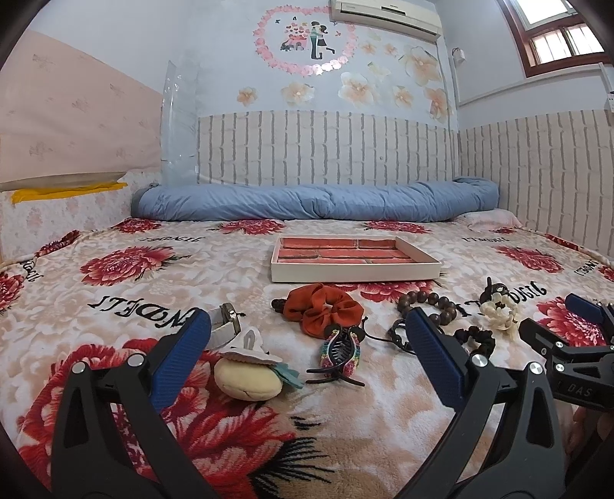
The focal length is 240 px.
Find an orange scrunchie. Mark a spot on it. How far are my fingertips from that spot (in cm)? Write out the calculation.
Where the fingertips would meet: pixel (306, 306), depth ≈ 13.1 cm
Orange scrunchie: pixel (306, 307), depth ≈ 27.8 cm
Ahead = object depth - fingertip depth = 27.8 - 13.1 = 14.7 cm
Right of the fingertips ≈ -0.1 cm
Down from the fingertips ≈ 4.1 cm
Distance = √(ahead² + right² + down²) = √(14.7² + (-0.1)² + 4.1²) = 15.3 cm
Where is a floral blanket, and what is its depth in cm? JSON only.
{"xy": [280, 439], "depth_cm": 12.3}
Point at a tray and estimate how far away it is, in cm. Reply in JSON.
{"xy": [310, 267], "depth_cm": 41.1}
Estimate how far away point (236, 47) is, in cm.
115.3
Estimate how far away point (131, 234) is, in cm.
75.8
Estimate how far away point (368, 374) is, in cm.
19.9
